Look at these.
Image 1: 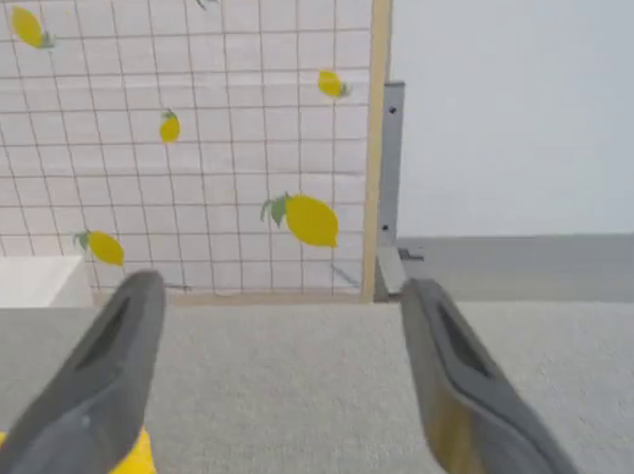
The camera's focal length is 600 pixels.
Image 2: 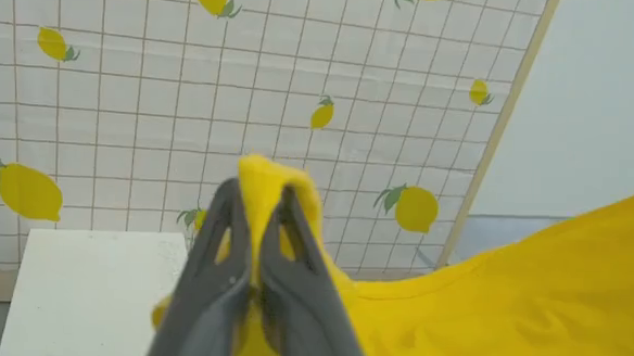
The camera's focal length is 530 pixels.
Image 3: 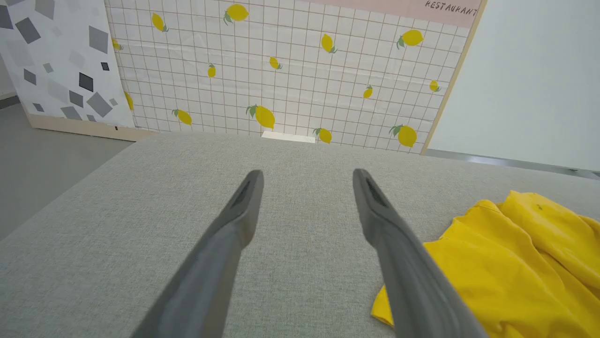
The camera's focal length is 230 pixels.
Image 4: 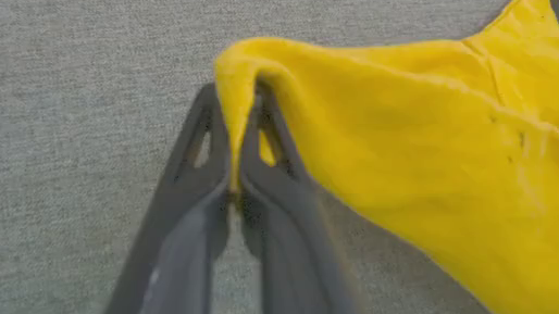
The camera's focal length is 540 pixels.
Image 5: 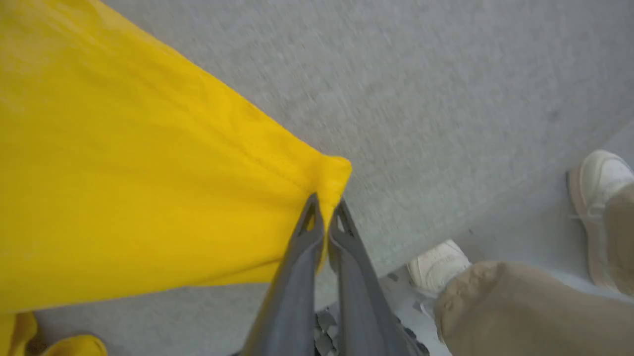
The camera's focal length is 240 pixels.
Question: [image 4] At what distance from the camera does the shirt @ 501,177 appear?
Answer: 0.150 m

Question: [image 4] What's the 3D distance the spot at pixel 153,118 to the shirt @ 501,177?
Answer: 0.103 m

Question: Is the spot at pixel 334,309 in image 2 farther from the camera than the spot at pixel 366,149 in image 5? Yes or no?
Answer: no

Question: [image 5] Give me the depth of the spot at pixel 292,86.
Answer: 0.128 m

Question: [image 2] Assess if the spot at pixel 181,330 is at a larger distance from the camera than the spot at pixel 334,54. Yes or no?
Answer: no

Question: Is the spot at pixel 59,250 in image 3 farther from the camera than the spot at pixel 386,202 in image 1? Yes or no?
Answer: no

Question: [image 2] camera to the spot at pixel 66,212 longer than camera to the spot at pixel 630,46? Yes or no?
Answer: no

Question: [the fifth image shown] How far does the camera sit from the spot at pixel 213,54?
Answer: 0.122 m

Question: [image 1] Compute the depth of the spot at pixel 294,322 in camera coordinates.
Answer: 0.423 m

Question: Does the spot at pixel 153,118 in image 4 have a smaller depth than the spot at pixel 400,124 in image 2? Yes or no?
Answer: yes

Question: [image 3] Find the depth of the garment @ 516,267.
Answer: 0.183 m

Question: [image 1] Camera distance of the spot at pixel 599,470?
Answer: 0.305 m

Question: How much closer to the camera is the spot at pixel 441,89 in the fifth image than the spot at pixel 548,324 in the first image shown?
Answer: 0.297 m

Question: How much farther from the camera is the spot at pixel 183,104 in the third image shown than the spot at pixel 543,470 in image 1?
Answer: 0.862 m

